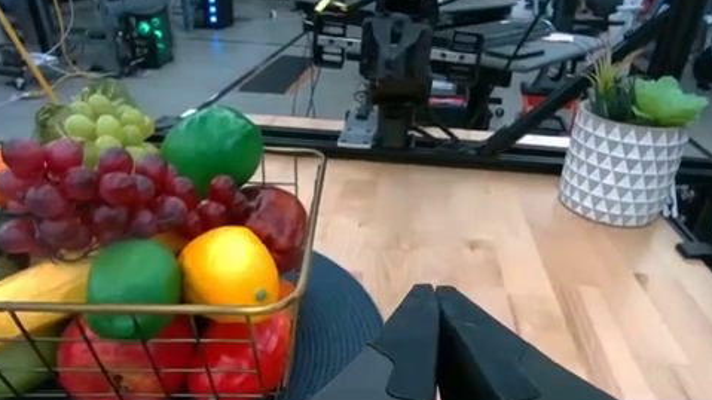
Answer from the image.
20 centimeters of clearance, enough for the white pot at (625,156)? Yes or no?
yes
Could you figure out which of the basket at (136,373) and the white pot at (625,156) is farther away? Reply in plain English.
Of the basket at (136,373) and the white pot at (625,156), the more distant from the viewpoint is the white pot.
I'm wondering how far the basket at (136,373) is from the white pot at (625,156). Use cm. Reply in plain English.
Measured in 3D, the distance from the white pot at (625,156) to the basket at (136,373) is 52.5 centimeters.
